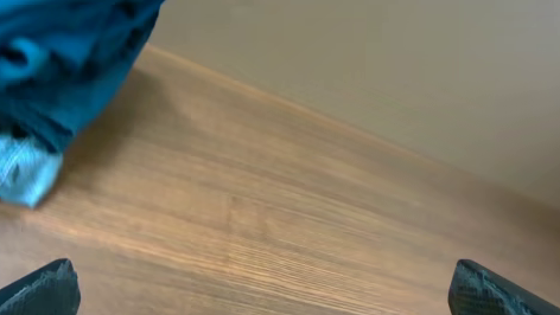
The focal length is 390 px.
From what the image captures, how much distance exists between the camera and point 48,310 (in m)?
0.082

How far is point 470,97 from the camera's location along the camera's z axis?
25.49 inches

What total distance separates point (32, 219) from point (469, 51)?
0.607 meters

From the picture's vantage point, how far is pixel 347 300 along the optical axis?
343mm

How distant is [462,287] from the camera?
93 millimetres

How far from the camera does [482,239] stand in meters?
0.558

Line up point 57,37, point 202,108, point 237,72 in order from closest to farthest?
point 57,37, point 202,108, point 237,72

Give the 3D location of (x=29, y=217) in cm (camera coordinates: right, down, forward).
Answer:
(-17.5, 4.2, 26.2)

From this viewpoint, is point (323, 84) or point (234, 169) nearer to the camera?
point (234, 169)

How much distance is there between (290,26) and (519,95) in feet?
1.324

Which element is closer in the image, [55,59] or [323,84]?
[55,59]

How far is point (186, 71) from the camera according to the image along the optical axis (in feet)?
1.803

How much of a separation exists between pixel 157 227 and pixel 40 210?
8.4cm

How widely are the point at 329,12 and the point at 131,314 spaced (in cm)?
46.6

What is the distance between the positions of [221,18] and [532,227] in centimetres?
62.8

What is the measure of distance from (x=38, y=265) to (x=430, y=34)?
56.6 cm

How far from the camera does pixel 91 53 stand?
12.19 inches

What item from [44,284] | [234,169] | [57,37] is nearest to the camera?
[44,284]

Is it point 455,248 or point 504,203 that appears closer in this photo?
point 455,248

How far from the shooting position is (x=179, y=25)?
555 millimetres

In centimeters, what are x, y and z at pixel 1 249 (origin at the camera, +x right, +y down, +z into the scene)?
(-17.5, 5.8, 23.7)

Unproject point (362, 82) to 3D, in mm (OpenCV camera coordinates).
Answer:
(132, -122, 623)

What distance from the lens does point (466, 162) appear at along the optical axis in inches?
29.04
